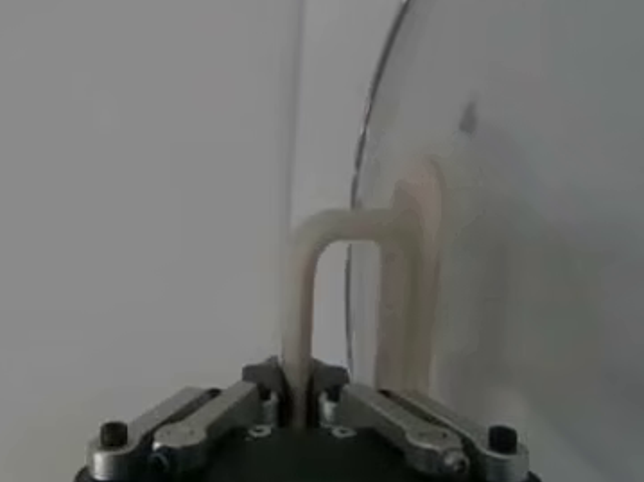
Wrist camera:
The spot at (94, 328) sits forty-nine centimetres from the camera.
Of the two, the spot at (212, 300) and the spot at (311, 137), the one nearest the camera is the spot at (311, 137).
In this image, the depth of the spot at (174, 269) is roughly forty-nine centimetres.
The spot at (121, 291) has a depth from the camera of forty-eight centimetres.
